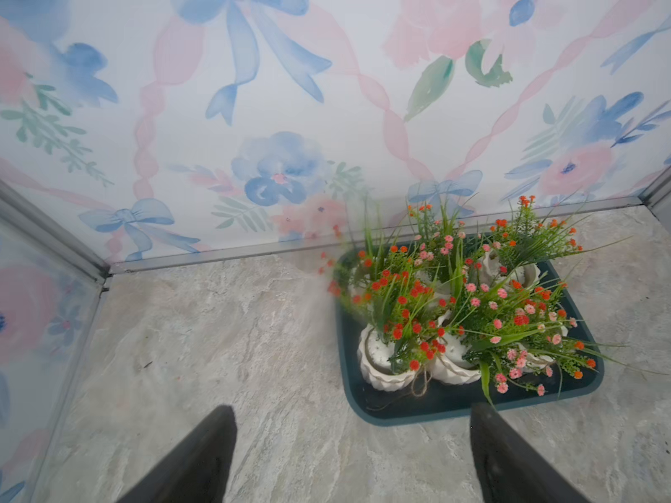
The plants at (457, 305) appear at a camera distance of 13 inches.
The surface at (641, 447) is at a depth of 14 inches.
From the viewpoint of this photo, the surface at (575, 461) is 14 inches away.
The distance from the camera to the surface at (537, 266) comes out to 17 inches.
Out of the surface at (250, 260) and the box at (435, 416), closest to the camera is the box at (435, 416).
